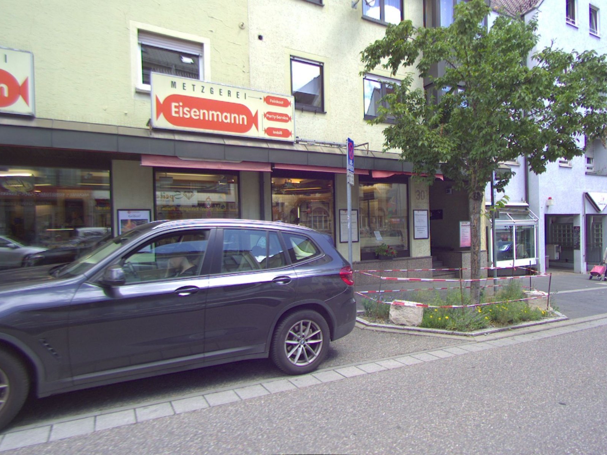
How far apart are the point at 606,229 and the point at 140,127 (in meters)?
20.3

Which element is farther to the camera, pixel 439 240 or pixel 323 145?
pixel 439 240

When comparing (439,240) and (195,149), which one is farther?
(439,240)

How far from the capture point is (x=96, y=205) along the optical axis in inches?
509

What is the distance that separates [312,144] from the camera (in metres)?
8.82

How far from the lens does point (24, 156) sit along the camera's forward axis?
7.04m

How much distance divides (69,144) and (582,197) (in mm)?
19088

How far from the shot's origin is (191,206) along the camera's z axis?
14.4 meters

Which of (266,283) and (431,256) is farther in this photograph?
(431,256)

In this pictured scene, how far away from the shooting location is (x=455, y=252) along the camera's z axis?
41.4ft

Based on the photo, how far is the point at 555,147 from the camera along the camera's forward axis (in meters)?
6.90

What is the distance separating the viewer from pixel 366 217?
1350 centimetres

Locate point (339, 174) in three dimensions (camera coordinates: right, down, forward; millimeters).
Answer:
(993, -1389, 10262)

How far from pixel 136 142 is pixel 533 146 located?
763cm

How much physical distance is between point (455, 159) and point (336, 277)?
466 centimetres

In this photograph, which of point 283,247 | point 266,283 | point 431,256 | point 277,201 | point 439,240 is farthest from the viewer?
point 277,201

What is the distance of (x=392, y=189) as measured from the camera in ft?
40.0

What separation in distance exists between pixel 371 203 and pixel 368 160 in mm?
4825

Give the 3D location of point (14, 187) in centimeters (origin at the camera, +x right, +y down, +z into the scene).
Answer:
(-879, -118, 1169)

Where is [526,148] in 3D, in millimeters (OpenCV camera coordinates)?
(4625, -1566, 7591)

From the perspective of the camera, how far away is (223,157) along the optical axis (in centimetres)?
769

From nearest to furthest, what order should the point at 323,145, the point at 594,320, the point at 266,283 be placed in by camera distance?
1. the point at 266,283
2. the point at 594,320
3. the point at 323,145

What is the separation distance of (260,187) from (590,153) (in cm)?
1734
